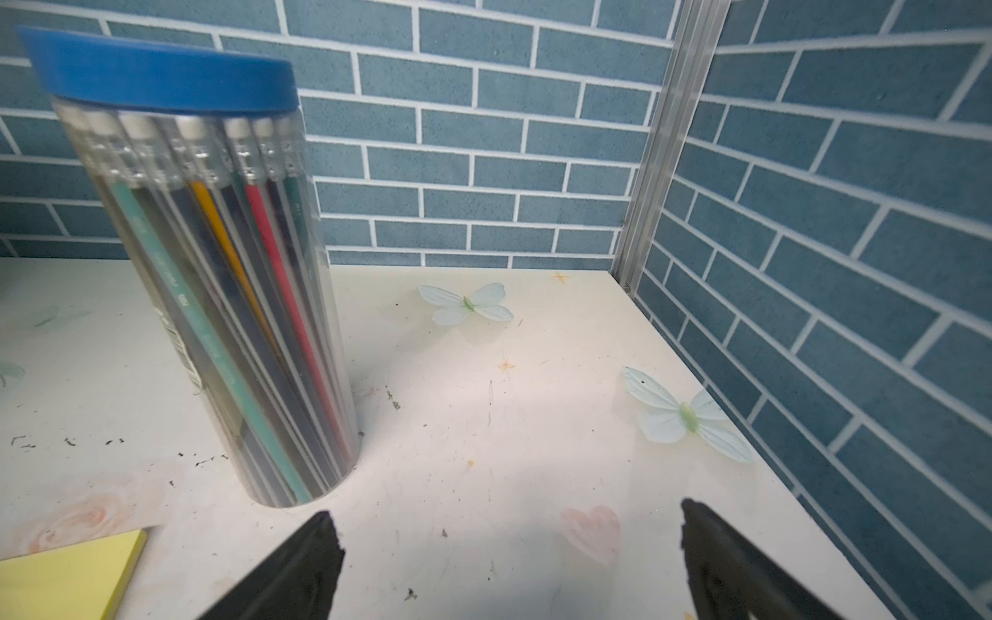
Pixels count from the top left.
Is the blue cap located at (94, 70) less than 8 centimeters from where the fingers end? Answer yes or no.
no
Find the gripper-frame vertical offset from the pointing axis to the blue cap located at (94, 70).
10.3 centimeters up
